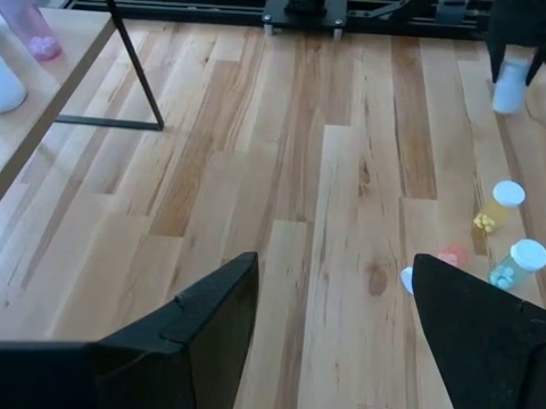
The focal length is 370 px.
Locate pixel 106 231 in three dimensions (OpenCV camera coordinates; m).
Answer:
(-0.172, 0.028, 0.401)

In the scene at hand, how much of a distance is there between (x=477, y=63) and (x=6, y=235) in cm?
62.9

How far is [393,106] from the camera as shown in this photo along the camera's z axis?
472 mm

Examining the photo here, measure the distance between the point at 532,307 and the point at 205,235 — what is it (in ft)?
1.12

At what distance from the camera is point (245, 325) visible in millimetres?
90

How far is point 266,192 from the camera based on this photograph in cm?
41.2

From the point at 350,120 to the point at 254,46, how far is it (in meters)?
0.21

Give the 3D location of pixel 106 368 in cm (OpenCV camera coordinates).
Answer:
(-1.7, 1.7, 3.9)

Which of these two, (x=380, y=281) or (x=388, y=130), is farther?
(x=388, y=130)

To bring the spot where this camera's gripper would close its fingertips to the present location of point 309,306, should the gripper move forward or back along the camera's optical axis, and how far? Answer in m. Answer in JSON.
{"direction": "forward", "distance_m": 0.231}

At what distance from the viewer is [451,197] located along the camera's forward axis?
0.39 m

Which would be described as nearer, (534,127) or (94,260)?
(94,260)

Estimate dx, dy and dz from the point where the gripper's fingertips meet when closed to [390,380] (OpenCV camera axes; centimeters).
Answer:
(7.8, 12.8, 19.1)

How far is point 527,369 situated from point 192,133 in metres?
0.45

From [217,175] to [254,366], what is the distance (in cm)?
21.1

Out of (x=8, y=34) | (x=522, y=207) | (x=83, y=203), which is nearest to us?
(x=8, y=34)

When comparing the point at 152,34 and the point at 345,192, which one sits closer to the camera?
the point at 345,192

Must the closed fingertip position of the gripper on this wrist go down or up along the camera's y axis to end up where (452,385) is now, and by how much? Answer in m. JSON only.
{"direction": "down", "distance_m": 0.022}

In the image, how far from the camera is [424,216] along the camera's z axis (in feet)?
1.25

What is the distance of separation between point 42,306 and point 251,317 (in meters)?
0.34

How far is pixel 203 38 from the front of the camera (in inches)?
22.73

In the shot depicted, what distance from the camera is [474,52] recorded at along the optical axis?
1.715ft

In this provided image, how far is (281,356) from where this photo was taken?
1.043 ft

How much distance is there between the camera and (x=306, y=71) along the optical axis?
0.52 m

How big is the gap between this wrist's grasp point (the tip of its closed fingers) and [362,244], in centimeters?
27.0

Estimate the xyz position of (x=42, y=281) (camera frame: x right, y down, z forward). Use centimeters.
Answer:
(-22.0, 7.4, 37.4)

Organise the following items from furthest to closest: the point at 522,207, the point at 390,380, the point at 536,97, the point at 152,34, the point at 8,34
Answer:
the point at 152,34 > the point at 536,97 > the point at 522,207 > the point at 8,34 > the point at 390,380
